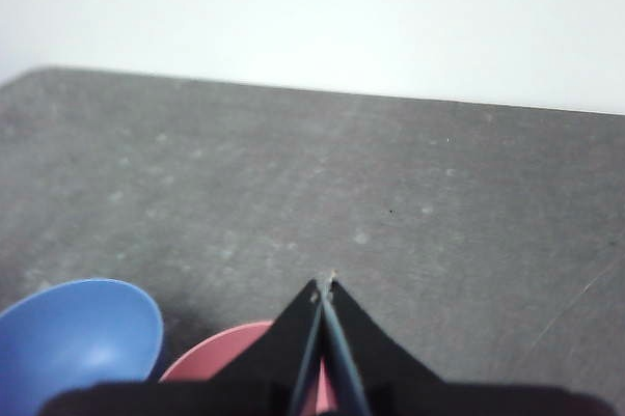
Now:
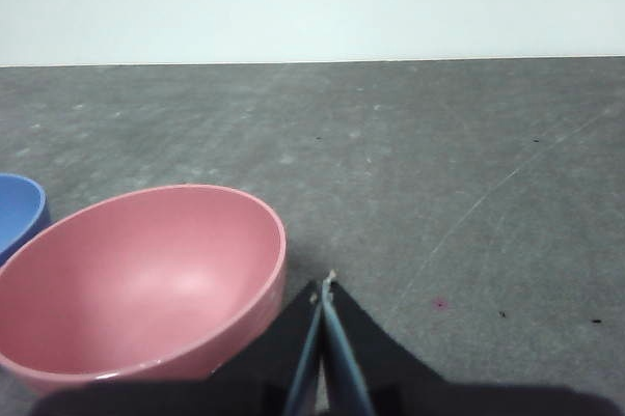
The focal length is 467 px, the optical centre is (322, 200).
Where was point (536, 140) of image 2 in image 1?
[612, 243]
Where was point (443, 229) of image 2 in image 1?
[514, 357]
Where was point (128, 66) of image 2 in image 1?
[202, 83]
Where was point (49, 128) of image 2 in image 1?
[137, 165]
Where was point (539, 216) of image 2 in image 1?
[608, 352]
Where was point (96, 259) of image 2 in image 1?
hidden
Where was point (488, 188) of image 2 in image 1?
[560, 306]
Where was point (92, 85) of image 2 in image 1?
[171, 108]
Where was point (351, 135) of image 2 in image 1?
[424, 210]
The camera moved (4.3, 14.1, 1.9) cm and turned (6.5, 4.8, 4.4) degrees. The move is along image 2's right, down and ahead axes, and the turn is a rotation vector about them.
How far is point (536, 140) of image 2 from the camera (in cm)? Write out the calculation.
Same point in image 1: (612, 243)
Lens distortion: small
Without the rotation = (612, 243) rotated by (-6.5, -4.8, -4.4) degrees = (568, 274)
Disparity in y = 274 - 140 = 134 px
Pixels from centre = 274 - 200 = 74 px
Depth = (focal length * move down - pixels from centre * move ahead) / disparity = (467 * 14.1 - 74 * 1.9) / 134 = (6584.7 - 140.6) / 134 = 6444.1 / 134 = 48.1 cm
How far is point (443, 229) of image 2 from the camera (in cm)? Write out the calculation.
Same point in image 1: (514, 357)
Lens distortion: small
Without the rotation = (514, 357) rotated by (-6.5, -4.8, -4.4) degrees = (490, 398)
Disparity in y = 398 - 229 = 169 px
Pixels from centre = 398 - 200 = 198 px
Depth = (focal length * move down - pixels from centre * move ahead) / disparity = (467 * 14.1 - 198 * 1.9) / 169 = (6584.7 - 376.2) / 169 = 6208.5 / 169 = 36.7 cm
